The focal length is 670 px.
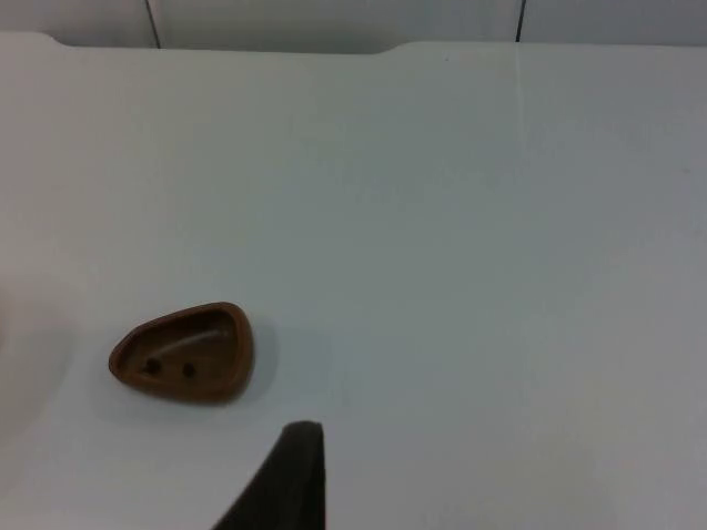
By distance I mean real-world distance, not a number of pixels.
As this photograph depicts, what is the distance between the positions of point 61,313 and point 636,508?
1.331 ft

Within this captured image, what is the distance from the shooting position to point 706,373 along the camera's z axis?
445 millimetres

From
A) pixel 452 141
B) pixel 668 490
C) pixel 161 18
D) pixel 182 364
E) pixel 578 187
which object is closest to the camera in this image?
pixel 668 490

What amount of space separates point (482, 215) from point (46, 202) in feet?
1.208

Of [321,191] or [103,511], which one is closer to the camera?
[103,511]

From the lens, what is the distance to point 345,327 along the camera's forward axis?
48.0cm

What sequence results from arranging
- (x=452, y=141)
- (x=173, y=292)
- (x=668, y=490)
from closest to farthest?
(x=668, y=490) < (x=173, y=292) < (x=452, y=141)

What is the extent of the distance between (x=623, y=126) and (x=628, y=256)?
16.7cm

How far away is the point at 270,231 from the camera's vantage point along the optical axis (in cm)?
55.0

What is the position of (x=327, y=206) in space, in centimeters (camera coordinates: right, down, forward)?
(-2.1, -4.9, 56.7)

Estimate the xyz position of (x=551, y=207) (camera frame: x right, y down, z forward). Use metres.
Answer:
(0.161, -0.047, 0.557)

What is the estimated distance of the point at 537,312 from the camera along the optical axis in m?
0.484

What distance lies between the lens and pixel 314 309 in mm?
492

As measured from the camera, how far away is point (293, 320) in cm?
48.6

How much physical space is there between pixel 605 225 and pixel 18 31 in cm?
67.0

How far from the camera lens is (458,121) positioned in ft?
2.104

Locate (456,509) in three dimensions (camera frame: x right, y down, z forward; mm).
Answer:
(59, 141, 388)

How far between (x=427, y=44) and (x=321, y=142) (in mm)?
196

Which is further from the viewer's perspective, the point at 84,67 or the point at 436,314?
the point at 84,67

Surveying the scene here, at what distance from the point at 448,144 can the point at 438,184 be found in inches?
2.22

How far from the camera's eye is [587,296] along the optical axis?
493mm

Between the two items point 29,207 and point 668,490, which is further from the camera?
point 29,207

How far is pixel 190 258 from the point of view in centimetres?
53.2
